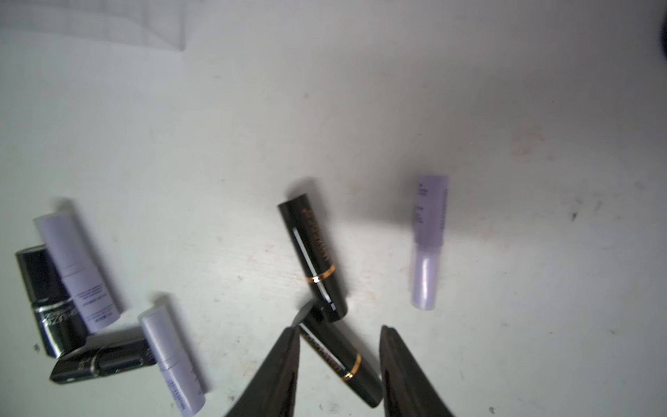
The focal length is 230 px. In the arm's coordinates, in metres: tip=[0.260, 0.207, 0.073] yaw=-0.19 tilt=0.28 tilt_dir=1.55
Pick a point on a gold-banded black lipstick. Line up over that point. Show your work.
Gold-banded black lipstick: pixel (339, 360)
Spot straight below the gripper: (341, 266)
Offset right in the image ≈ -0.001 m
Offset up in the image ≈ -0.054 m
Image right, in the arm's axes = (cos(yaw), sin(yaw)) = (cos(-0.19), sin(-0.19)) = (0.982, -0.189)
Image up, in the arm's axes = (-sin(yaw), cos(yaw)) = (0.189, 0.982)
Move = offset right × image right + offset up × image up = -0.001 × (0.982, -0.189) + (-0.054) × (0.189, 0.982) = (-0.011, -0.053) m
New position = tip + move = (0.260, 0.207) + (-0.011, -0.053) = (0.249, 0.154) m
Length of the move = √((-0.011)² + (-0.053)²) = 0.054 m
Lined up before the move (within 0.02 m)? 0.054 ≥ 0.02, so no
